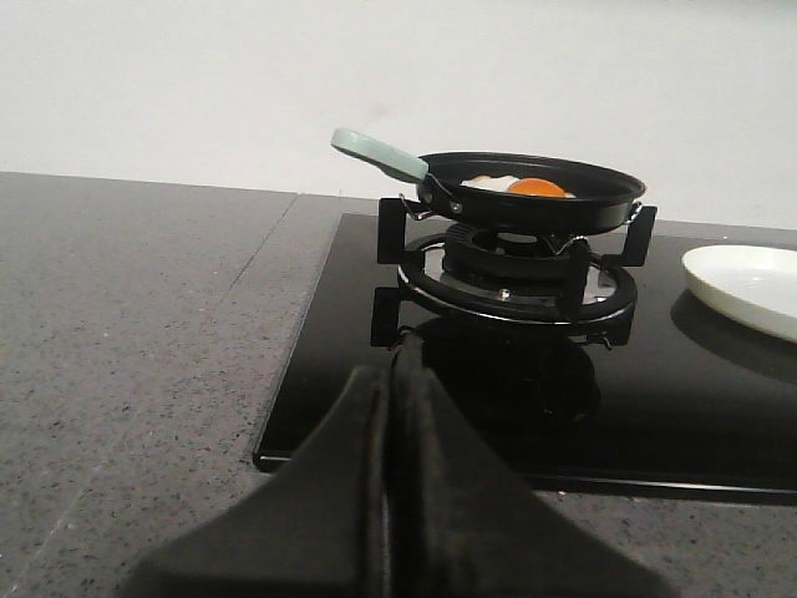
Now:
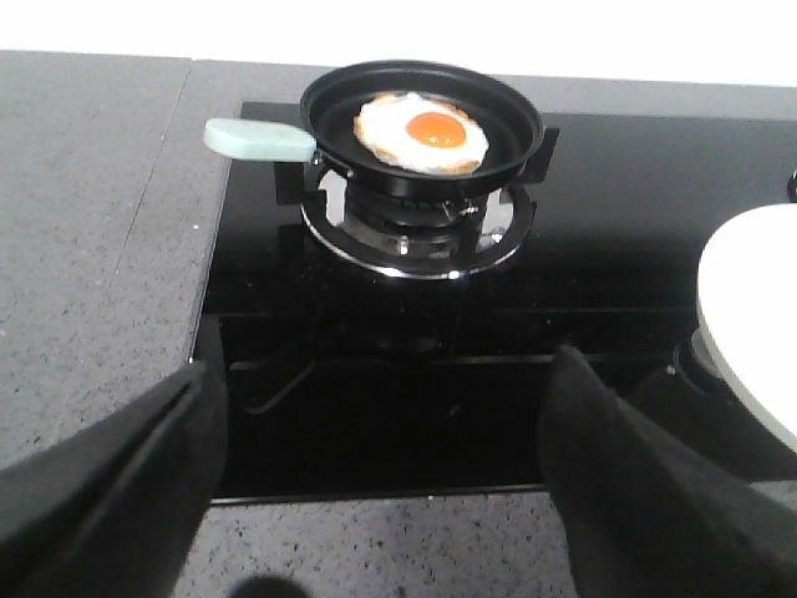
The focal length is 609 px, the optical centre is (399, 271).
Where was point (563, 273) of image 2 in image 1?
[679, 333]
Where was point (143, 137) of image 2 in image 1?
[252, 230]
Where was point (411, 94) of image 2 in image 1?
[510, 176]
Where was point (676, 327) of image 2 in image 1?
out of view
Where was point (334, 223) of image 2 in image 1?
[432, 277]
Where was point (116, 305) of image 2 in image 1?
[217, 325]
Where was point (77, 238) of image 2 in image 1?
[186, 282]
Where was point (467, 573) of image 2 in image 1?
hidden
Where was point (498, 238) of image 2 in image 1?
[603, 299]
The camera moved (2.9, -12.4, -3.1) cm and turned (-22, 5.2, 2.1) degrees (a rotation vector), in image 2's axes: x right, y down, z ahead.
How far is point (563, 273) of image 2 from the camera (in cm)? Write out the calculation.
In image 1: (679, 333)
Lens distortion: small
Without the rotation = (679, 333) rotated by (22, -5.2, -2.1) degrees = (621, 87)
Disparity in y = 87 − 273 = -186 px
Pixels from centre = 87 − 271 = -184 px
Depth = (focal length × move down − pixels from centre × move ahead) ÷ disparity = (609 × (-12.4) − (-184) × (-3.1)) ÷ (-186) = (-7551.6 − 570.4) ÷ (-186) = -8122 ÷ (-186) = 43.7 cm
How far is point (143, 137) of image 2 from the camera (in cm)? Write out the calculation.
In image 1: (252, 230)
Lens distortion: small
Without the rotation = (252, 230) rotated by (22, -5.2, -2.1) degrees = (165, -22)
Disparity in y = -22 − 137 = -159 px
Pixels from centre = -22 − 271 = -293 px
Depth = (focal length × move down − pixels from centre × move ahead) ÷ disparity = (609 × (-12.4) − (-293) × (-3.1)) ÷ (-159) = (-7551.6 − 908.3) ÷ (-159) = -8459.9 ÷ (-159) = 53.2 cm
